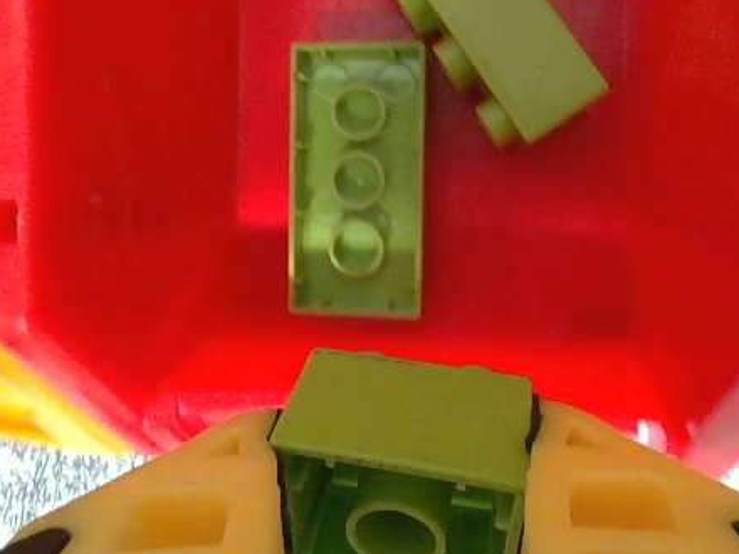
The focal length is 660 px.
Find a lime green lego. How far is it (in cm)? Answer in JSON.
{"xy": [402, 444], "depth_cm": 7.5}
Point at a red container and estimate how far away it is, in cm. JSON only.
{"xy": [99, 133], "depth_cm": 11.4}
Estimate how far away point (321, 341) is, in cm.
14.6
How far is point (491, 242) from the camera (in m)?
0.161
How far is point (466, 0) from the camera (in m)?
0.131
